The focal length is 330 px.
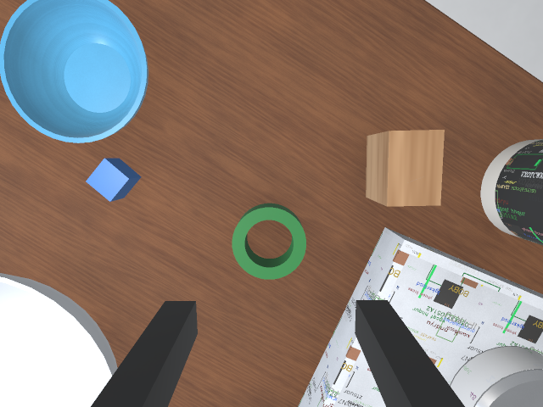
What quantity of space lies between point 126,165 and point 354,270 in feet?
0.575

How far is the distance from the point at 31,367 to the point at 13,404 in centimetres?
3.3

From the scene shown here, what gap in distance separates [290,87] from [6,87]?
17.0cm

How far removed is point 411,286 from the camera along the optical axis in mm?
236

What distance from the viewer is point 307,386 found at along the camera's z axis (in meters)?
0.251

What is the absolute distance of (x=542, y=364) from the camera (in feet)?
0.711

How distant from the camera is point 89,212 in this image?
233 millimetres

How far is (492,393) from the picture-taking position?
0.692 ft

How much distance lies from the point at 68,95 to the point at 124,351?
186 mm

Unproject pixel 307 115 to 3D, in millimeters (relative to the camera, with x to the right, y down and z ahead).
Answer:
(24, -59, 223)

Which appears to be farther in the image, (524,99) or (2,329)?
(2,329)

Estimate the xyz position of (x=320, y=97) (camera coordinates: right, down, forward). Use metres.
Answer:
(0.033, -0.071, 0.221)

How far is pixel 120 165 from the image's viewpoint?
218 mm

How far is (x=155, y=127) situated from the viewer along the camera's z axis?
22.5cm

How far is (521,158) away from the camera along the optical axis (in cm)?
20.1

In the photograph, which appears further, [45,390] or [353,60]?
[45,390]

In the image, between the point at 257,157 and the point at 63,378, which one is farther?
the point at 63,378

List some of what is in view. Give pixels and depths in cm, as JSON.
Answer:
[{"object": "cube", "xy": [113, 179], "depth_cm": 21.0}, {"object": "block", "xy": [405, 167], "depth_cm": 18.3}, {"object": "bowl", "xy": [73, 68], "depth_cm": 21.6}]
